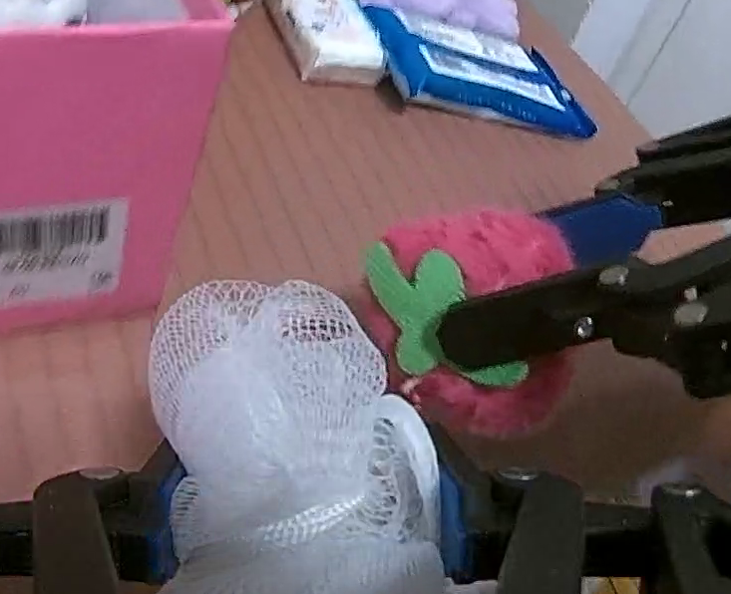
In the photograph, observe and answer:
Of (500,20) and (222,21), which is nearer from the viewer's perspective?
(222,21)

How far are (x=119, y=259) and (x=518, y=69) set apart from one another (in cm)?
27.9

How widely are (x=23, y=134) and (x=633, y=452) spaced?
0.233 metres

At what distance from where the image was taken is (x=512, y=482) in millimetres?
113

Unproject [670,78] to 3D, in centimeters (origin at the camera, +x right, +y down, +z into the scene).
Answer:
(41.3, -28.7, 90.9)

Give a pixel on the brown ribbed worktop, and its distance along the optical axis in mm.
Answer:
[345, 150], 326 mm

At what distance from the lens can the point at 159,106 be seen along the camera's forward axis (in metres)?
0.167

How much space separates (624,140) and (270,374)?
1.242 ft

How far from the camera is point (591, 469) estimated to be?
0.835 feet

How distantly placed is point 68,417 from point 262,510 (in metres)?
0.115

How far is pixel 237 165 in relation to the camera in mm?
296

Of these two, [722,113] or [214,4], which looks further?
[722,113]

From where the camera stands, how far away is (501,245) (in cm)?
20.4

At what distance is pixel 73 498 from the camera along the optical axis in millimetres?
94

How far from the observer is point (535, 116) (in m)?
0.382

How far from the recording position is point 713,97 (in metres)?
0.974

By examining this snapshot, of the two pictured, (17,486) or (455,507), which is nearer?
(455,507)

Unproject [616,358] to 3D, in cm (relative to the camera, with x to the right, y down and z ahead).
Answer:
(10.4, 2.6, 29.5)

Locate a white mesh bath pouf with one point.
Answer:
(285,410)
